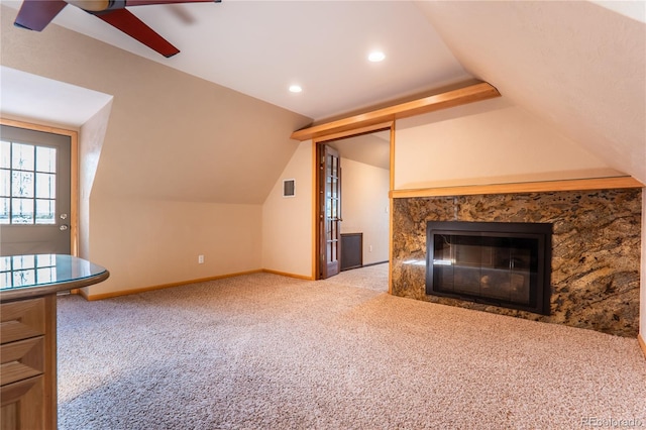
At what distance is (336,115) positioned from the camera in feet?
14.1

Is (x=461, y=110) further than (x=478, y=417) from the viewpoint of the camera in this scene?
Yes

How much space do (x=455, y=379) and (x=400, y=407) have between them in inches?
19.4

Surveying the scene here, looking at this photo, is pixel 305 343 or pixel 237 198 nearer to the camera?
pixel 305 343

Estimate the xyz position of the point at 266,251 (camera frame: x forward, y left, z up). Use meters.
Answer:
(5.39, 1.02, -0.67)

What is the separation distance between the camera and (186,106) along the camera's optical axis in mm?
3352

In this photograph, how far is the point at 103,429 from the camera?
4.62 feet

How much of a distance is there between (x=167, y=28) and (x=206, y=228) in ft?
9.76

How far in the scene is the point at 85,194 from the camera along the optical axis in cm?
372

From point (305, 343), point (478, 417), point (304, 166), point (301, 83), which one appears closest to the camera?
point (478, 417)

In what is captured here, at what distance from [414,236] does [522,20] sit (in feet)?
8.67

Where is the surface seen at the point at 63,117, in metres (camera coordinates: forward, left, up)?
(3.54, 3.09, 1.16)

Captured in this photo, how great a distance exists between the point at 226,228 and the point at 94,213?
5.86 feet

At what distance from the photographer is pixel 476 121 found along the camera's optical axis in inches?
125

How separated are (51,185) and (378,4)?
4313 millimetres

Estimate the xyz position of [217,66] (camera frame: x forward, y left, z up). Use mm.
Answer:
(2906, 1030, 1454)

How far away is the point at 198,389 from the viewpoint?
5.68 feet

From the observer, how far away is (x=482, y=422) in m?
1.46

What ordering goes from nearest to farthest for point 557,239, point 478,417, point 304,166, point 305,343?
point 478,417 < point 305,343 < point 557,239 < point 304,166

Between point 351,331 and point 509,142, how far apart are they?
7.95 ft

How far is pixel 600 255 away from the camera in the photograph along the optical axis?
8.51 feet

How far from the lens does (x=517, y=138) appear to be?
2.96m

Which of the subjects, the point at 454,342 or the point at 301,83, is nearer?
the point at 454,342
